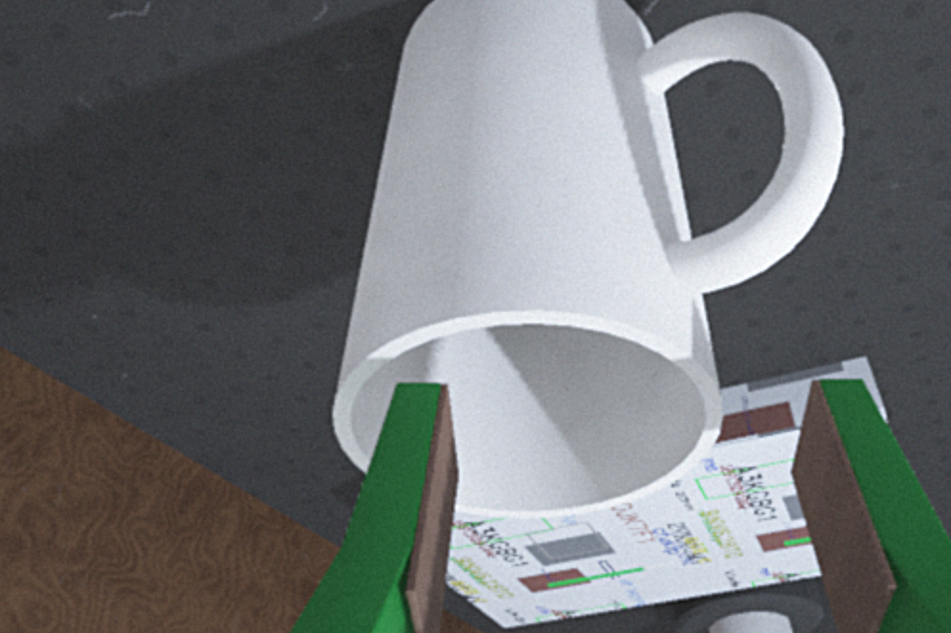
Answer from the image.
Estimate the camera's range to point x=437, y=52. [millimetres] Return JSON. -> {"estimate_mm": 181}
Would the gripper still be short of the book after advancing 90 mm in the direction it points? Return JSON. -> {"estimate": true}
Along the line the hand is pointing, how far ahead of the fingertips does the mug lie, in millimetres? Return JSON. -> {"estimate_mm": 22}
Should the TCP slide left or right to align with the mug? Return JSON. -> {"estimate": "left"}
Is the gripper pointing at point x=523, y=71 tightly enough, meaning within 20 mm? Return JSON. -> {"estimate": false}
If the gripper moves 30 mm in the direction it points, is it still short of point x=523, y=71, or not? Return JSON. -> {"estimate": true}
